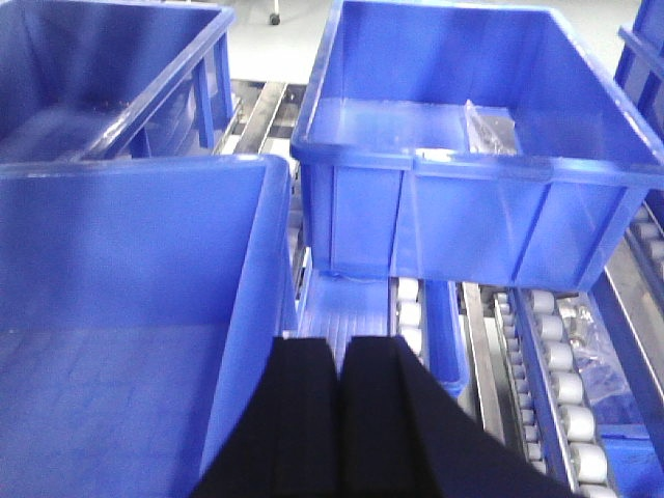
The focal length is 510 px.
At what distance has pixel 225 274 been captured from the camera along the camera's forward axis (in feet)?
1.400

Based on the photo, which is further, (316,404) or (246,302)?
(246,302)

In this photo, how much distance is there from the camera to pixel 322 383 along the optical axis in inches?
3.91

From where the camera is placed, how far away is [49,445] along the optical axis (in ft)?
1.271

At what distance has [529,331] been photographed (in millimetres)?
542

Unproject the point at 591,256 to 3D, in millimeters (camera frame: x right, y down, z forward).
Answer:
(262, 21, 527)

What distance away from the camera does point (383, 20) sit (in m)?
0.786

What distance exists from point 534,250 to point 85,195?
1.380 feet

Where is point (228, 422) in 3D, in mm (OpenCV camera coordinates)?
(-47, 83, 231)

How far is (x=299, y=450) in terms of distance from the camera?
0.081 m

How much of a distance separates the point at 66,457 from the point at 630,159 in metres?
0.560

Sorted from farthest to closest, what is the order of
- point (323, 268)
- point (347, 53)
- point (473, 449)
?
point (347, 53)
point (323, 268)
point (473, 449)

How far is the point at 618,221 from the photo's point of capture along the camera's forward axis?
1.626 feet

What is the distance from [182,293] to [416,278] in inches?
10.47

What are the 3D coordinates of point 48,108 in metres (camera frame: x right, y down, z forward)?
(-0.443, -0.198, 0.804)

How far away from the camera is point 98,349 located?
1.469 feet

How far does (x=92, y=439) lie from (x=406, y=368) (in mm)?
370

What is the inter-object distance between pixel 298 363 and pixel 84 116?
0.805 metres

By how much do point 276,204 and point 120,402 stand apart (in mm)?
217

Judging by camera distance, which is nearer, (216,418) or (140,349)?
(216,418)

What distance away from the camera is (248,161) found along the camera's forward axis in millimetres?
368

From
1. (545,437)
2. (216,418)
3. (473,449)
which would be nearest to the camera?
(473,449)

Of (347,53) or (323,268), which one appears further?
(347,53)
